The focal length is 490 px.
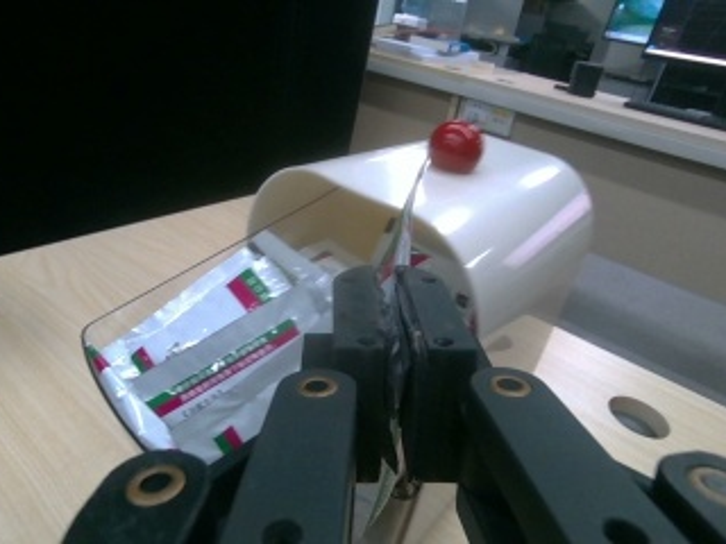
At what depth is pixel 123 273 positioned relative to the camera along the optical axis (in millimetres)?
475

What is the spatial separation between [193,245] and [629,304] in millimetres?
1890

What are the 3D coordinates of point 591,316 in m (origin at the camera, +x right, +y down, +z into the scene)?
(0.831, 0.163, 1.847)

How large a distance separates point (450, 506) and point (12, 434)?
0.283 metres

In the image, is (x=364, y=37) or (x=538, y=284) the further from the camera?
(x=364, y=37)

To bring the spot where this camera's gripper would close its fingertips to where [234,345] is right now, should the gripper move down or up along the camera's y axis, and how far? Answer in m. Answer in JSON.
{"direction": "down", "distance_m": 0.020}

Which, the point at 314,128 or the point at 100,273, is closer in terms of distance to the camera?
the point at 100,273

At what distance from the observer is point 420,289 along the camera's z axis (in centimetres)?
10.2

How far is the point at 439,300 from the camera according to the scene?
0.096 metres

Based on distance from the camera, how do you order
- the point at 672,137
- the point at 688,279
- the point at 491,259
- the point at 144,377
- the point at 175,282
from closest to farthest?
the point at 144,377, the point at 491,259, the point at 175,282, the point at 672,137, the point at 688,279

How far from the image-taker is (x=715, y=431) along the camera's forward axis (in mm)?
438

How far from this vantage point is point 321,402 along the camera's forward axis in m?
0.069

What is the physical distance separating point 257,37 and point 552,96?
2.877ft

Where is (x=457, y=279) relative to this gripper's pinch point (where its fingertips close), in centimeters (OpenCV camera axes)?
(3.0, -0.4, 6.6)

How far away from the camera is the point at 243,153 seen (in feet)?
3.842

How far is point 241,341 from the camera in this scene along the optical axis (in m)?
0.176

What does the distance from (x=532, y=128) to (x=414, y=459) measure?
5.264 ft

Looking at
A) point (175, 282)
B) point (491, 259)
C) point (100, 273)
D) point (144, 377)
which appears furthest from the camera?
point (100, 273)

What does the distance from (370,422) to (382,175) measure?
5.66 inches

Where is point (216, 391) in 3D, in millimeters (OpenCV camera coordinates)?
(-50, 40, 164)

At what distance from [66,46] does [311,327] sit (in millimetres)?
843

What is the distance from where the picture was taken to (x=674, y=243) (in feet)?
4.738

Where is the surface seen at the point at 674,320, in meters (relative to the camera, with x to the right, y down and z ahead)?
(1.183, 0.186, 1.930)

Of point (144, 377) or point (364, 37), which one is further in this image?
point (364, 37)

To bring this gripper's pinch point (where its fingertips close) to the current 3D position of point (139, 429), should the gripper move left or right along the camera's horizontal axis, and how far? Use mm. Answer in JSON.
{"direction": "left", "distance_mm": 73}

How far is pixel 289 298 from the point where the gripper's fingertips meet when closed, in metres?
0.079

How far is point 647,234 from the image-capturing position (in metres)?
1.476
